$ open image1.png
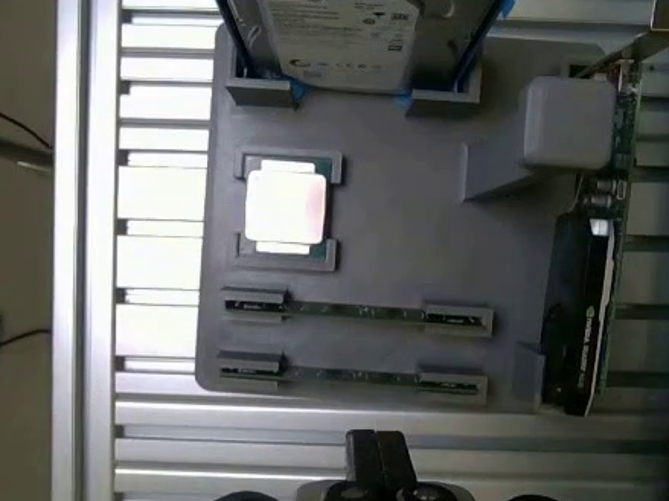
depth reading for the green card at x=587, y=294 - 26.1 cm
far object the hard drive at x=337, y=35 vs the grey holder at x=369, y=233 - the grey holder
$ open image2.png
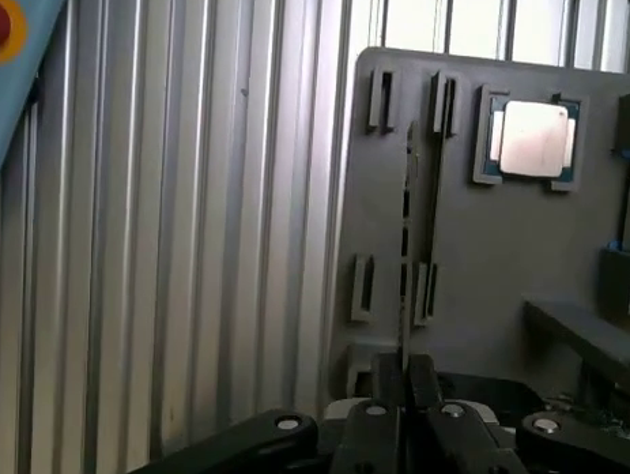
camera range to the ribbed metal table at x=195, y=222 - 33.0 cm
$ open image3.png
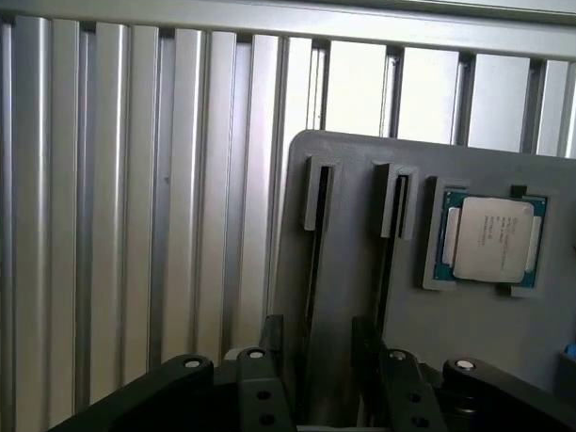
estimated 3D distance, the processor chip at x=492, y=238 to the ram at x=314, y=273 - 9.1 cm
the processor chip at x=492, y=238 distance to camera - 18.4 cm
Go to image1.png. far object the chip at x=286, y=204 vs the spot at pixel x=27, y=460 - the spot at pixel x=27, y=460
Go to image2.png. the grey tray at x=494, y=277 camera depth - 32.0 cm
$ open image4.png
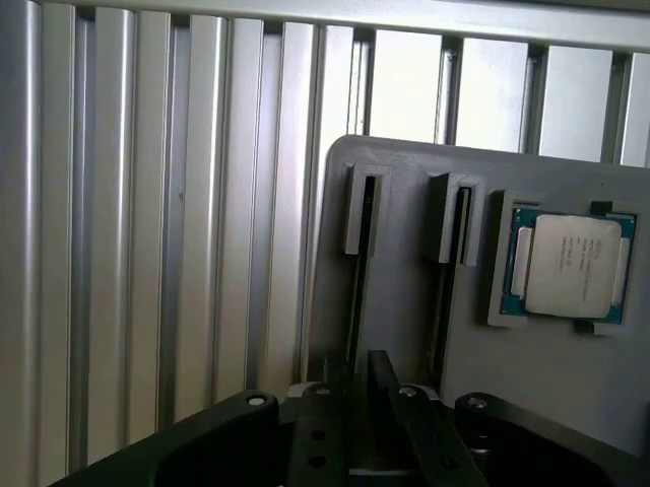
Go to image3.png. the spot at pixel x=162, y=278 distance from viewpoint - 20.3 cm
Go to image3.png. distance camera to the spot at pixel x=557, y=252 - 20.0 cm
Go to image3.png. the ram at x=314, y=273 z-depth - 19.6 cm
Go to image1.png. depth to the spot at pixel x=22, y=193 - 118.1 cm
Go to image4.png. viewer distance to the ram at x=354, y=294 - 17.4 cm
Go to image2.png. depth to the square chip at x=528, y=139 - 29.9 cm
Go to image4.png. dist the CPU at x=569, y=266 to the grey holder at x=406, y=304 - 6.9 cm
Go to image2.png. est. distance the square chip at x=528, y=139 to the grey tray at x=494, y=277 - 8.5 cm
